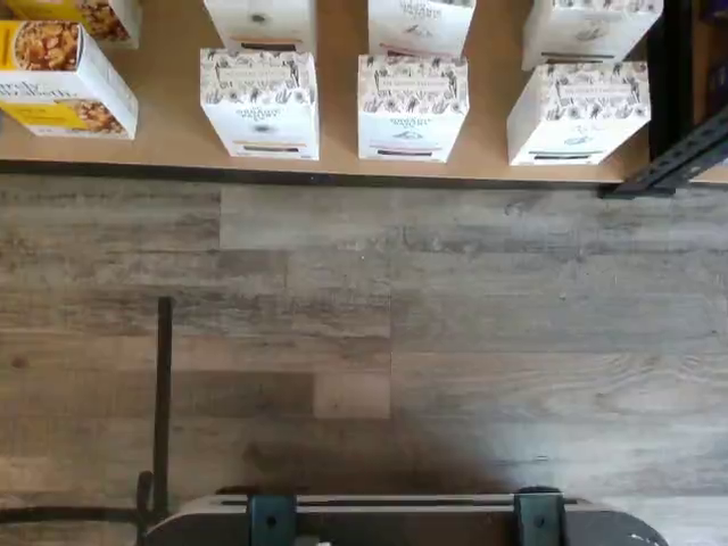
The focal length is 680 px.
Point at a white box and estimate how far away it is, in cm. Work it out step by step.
Pixel: (258, 97)
Edges: (202, 102), (318, 106)
Span in the image = sqrt((318 - 202)**2 + (106 - 102)**2) = 116 px
True span ~ 12.5 cm
Distance from the camera = focal length * true span / span in the image = 680 * 12.5 / 116 = 73.3 cm
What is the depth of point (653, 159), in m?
0.849
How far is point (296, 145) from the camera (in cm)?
86.7
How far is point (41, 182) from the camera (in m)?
0.987
